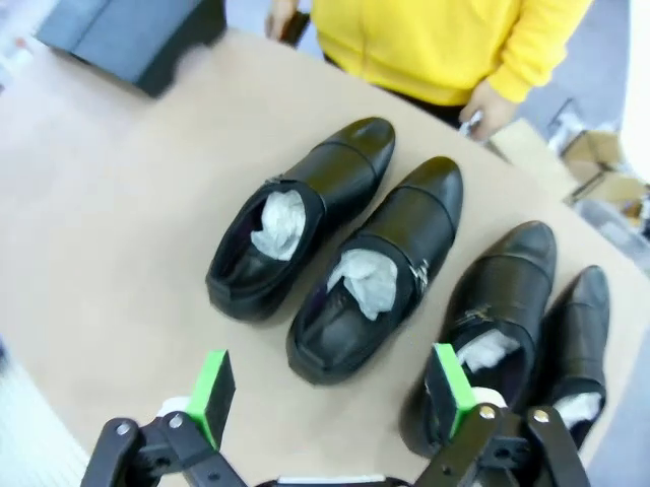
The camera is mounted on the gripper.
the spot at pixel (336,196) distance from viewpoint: 13.2 in
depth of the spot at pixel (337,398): 13.4 in
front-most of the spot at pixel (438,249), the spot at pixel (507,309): the spot at pixel (507,309)
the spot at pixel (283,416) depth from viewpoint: 13.3 in
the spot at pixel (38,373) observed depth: 13.9 in
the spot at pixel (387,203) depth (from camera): 13.7 in
